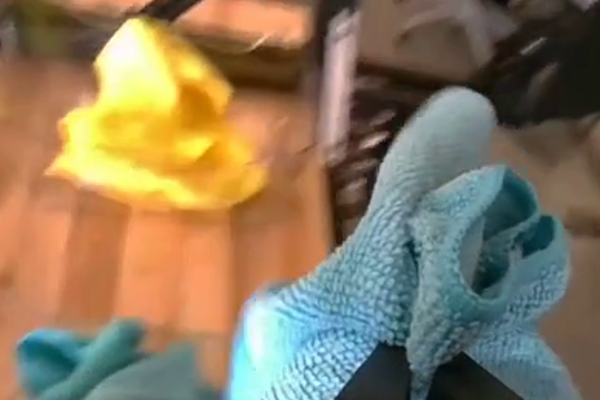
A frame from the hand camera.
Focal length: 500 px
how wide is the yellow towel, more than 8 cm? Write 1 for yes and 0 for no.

1

